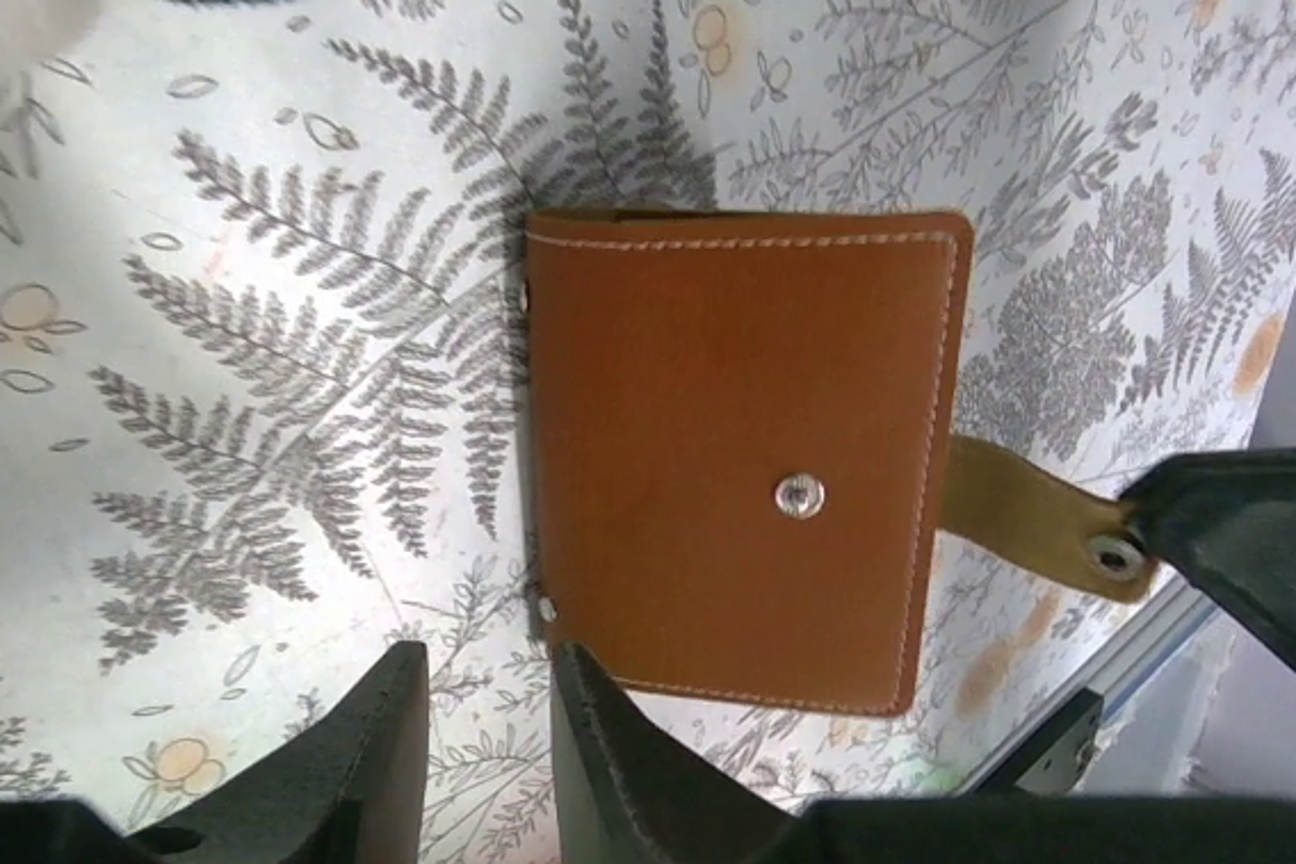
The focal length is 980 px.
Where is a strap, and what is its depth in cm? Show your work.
Position in the image: (1048, 527)
Edges: (946, 477), (1153, 573)
Apparent size = √((1153 - 946)² + (573 - 477)²) = 228 px
Physical size ≈ 3.8 cm
Distance from the camera = focal length · physical size / apparent size = 980 · 3.8 / 228 = 16.3 cm
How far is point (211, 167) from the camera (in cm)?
15.0
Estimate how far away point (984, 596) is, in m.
0.39
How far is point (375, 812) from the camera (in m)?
0.09
